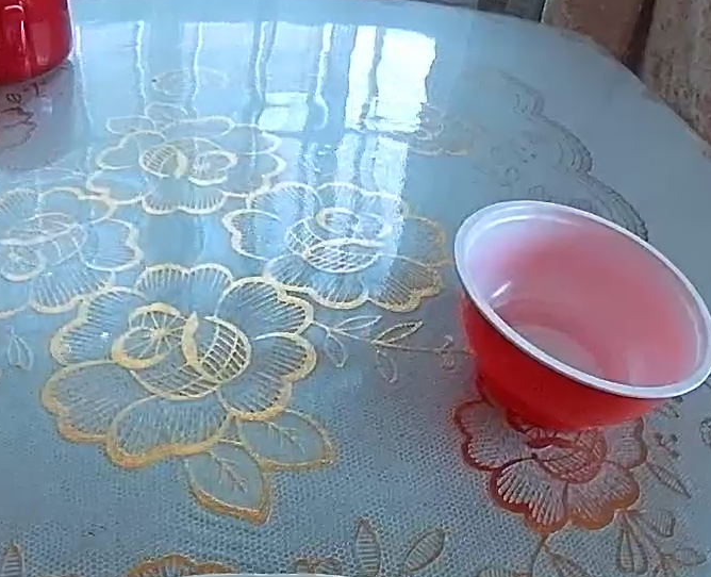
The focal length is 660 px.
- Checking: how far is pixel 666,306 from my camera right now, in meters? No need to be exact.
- The distance between the lens and pixel 666,306 is 0.27 meters.
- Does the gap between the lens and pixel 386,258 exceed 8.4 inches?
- Yes.
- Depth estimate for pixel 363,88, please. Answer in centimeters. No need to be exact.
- The depth of pixel 363,88 is 49 centimeters.
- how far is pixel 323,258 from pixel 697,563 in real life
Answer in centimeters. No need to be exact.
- The vector from pixel 697,563 to pixel 323,258 has a length of 22 centimeters.
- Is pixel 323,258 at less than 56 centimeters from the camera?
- Yes.
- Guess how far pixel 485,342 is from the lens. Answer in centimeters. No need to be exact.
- Relative to the camera, pixel 485,342 sits at a depth of 24 centimeters.
